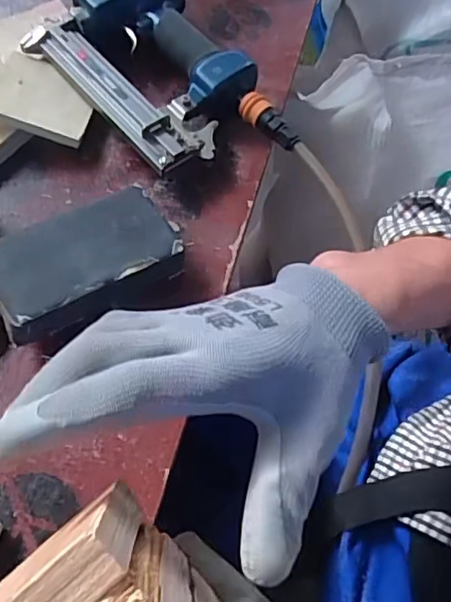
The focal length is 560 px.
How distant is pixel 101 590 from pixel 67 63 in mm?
464

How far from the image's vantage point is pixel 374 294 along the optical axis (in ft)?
0.916

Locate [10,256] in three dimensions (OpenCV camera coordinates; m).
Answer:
(-0.153, -0.031, 0.395)

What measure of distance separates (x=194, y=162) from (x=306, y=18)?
24.8 cm

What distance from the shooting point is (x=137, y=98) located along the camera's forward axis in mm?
490

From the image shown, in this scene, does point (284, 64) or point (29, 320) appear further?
point (284, 64)

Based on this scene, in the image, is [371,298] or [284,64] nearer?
[371,298]

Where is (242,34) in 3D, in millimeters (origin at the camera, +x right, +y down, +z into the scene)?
(18, -284, 589)

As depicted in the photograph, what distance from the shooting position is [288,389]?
0.239 meters

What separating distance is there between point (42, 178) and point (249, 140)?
190 millimetres

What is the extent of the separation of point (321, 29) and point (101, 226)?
3.210ft

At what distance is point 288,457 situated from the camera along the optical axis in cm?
23.3

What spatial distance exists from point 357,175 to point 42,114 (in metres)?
0.316

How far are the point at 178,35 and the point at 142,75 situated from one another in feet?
0.171

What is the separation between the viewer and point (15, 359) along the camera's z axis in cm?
41.1

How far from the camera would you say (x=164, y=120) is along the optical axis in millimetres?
475

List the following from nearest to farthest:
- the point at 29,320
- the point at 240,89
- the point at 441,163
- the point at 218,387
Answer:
the point at 218,387 < the point at 29,320 < the point at 240,89 < the point at 441,163

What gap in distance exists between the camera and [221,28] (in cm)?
59.7

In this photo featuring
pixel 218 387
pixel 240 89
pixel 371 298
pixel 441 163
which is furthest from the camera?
pixel 441 163

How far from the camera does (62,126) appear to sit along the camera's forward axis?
0.482 metres

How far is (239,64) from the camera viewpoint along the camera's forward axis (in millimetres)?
501

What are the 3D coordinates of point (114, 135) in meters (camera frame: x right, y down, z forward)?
(-0.103, -0.153, 0.511)
